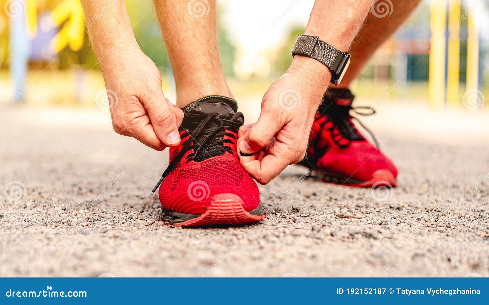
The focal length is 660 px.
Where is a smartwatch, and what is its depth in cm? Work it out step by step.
Location: (323, 55)
Opposite edges: (297, 39), (346, 70)
Span in the image = sqrt((346 - 297)^2 + (70 - 39)^2) = 58 px
True span: about 6.4 cm
Depth = focal length * true span / span in the image = 660 * 6.4 / 58 = 72.8 cm
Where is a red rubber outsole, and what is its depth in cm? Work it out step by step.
Location: (223, 215)
Opposite edges: (166, 222), (266, 214)
Span in the image = sqrt((266 - 166)^2 + (222 - 214)^2) = 100 px
True span: about 10.3 cm
Depth = focal length * true span / span in the image = 660 * 10.3 / 100 = 68.0 cm
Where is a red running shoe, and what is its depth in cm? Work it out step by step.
Location: (209, 171)
Opposite edges: (207, 226), (209, 96)
Span in the image = sqrt((209 - 207)^2 + (226 - 96)^2) = 130 px
True span: about 14.2 cm
Depth = focal length * true span / span in the image = 660 * 14.2 / 130 = 72.1 cm
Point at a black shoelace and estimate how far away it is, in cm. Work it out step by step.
Location: (205, 138)
Opposite edges: (152, 190), (240, 112)
Span in the image = sqrt((240 - 152)^2 + (190 - 112)^2) = 118 px
True span: about 13.3 cm
Depth = focal length * true span / span in the image = 660 * 13.3 / 118 = 74.4 cm
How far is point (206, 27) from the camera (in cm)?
79.7
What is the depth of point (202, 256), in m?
0.612
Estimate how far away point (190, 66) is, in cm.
77.7
